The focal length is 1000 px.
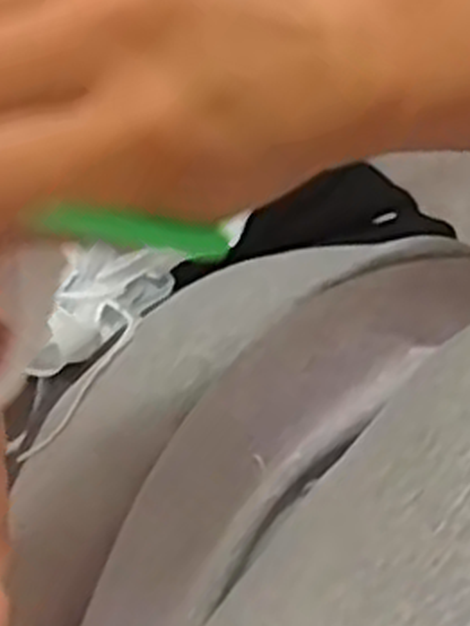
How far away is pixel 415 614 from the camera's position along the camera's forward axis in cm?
22.5

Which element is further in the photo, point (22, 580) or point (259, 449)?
point (22, 580)

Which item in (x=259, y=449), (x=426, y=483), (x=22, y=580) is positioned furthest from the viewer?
(x=22, y=580)

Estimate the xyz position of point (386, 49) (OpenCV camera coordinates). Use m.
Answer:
(0.037, -0.064, 0.244)

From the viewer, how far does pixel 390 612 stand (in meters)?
0.229

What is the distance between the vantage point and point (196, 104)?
0.195 meters

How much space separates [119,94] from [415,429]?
12.4 cm

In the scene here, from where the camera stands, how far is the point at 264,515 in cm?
30.4

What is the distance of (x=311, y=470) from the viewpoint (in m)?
0.306

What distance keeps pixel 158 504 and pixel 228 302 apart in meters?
0.099

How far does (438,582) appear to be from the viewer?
0.748 feet

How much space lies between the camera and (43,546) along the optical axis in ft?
1.214

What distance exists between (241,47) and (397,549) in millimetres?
121

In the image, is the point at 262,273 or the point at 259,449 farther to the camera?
the point at 262,273

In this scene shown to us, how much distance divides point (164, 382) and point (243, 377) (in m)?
0.037

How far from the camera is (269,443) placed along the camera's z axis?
32.9cm

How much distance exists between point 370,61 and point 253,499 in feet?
0.454

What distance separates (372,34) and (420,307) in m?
0.133

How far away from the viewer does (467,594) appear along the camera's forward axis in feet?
0.728

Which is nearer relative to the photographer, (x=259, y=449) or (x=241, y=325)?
(x=259, y=449)

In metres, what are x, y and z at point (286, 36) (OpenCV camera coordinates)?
(0.011, -0.062, 0.226)

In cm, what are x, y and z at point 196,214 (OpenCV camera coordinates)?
(-0.9, -2.2, 22.1)

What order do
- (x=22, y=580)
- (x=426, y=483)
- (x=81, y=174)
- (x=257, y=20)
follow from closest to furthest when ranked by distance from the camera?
(x=81, y=174)
(x=257, y=20)
(x=426, y=483)
(x=22, y=580)
